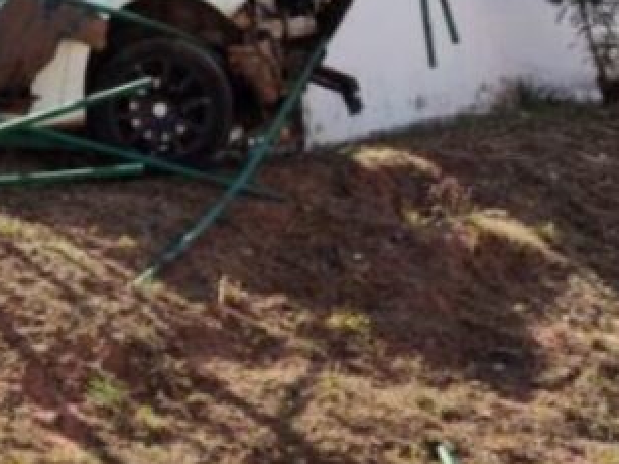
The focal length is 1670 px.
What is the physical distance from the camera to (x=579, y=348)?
6.08 metres

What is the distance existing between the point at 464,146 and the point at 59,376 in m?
3.22

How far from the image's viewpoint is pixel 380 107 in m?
8.53

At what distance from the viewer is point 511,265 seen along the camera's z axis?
652 centimetres

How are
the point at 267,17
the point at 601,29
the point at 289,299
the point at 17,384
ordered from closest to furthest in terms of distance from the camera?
the point at 17,384, the point at 289,299, the point at 267,17, the point at 601,29

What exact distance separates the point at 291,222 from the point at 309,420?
4.33 ft

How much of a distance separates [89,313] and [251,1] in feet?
6.98

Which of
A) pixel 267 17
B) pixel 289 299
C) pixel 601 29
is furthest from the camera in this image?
pixel 601 29

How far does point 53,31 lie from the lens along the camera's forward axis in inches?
254

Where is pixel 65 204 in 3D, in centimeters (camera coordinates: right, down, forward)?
(-86, -10, 589)

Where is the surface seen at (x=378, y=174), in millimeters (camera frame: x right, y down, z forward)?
(271, -233, 6835)

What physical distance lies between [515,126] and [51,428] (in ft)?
13.7

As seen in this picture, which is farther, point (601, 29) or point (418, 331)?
point (601, 29)

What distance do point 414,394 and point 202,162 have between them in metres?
1.64

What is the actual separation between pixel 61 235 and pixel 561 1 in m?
4.60

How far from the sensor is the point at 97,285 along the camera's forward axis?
5347mm

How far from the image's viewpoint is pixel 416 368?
5.59m

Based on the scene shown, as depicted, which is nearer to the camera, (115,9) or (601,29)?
(115,9)

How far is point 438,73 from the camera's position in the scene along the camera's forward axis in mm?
8929

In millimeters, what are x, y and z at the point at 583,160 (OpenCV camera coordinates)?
(1222, -326, 7764)

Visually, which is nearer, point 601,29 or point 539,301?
point 539,301

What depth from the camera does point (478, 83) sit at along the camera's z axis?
9.21 meters

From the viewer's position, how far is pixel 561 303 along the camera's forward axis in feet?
21.0
